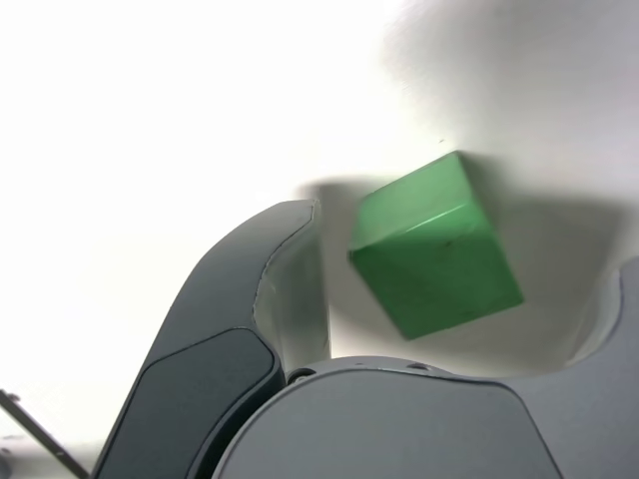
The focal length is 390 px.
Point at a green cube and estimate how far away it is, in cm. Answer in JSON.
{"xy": [426, 253], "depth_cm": 11.2}
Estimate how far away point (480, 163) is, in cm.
13.7
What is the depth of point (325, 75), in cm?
13.1
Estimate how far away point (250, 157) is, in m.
0.152
